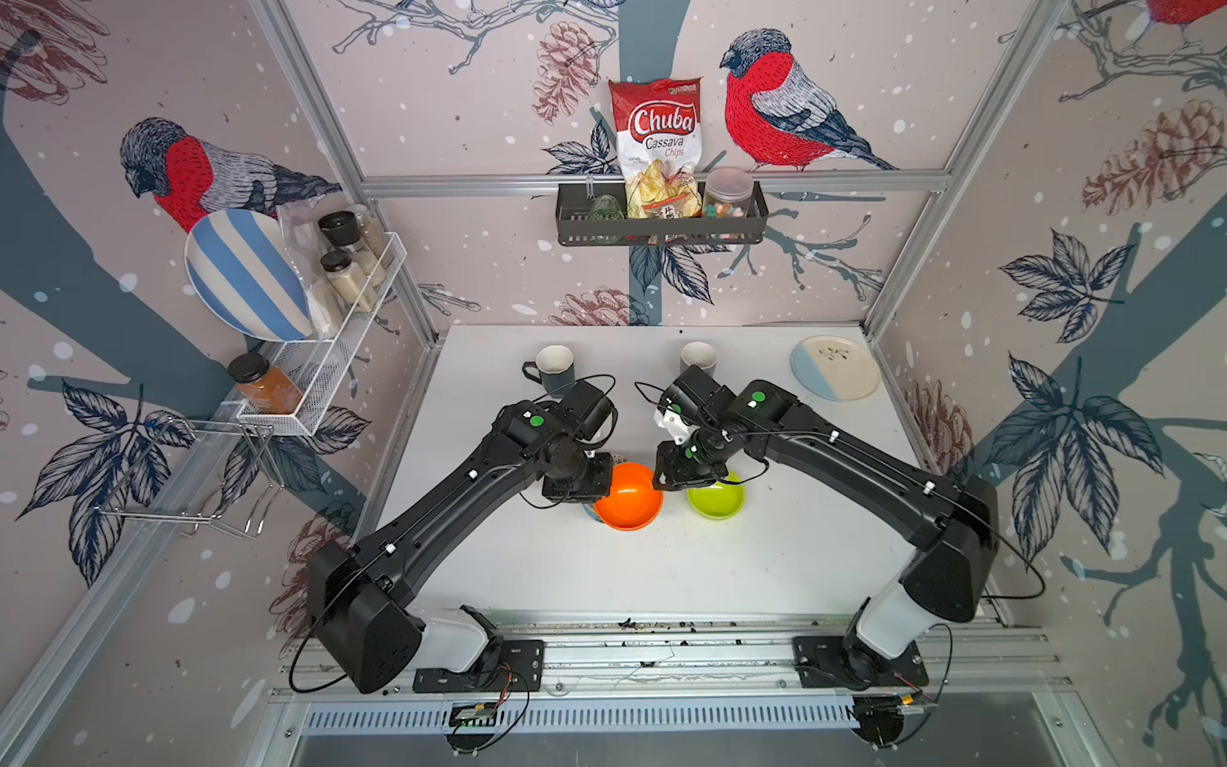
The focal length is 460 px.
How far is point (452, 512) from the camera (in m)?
0.453
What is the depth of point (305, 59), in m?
0.771
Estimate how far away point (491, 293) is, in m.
1.193
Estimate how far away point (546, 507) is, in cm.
63.3
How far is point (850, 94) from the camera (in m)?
0.856
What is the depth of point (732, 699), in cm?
72.2
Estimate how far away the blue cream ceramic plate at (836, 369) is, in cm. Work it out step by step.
True span: about 22.0 cm
Endpoints: (792, 369), (879, 369)
Span in pixels = 879 - 792 = 87 px
Distance from the camera = focal length * true span / span in pixels = 460 * 22.0 / 87 = 116.3 cm
